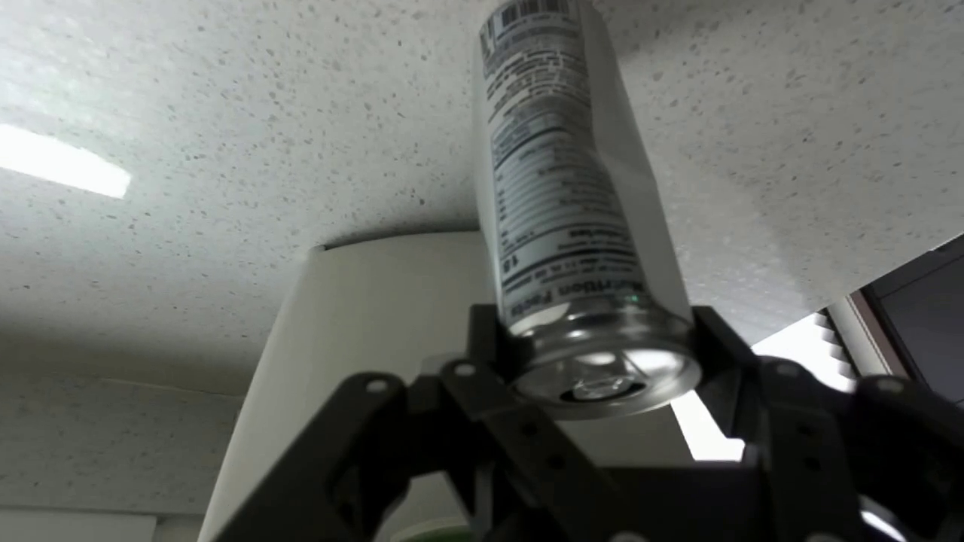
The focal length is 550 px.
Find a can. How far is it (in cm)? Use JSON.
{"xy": [590, 292], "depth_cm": 13.4}
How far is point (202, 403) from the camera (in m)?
0.49
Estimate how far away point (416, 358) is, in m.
0.27
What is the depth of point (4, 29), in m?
0.22
